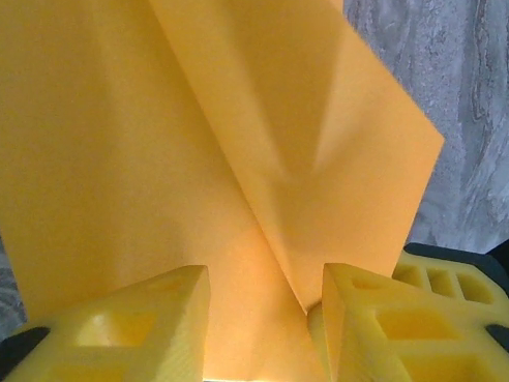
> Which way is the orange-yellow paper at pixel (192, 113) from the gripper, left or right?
left
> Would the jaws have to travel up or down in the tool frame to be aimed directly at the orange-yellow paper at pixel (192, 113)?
up
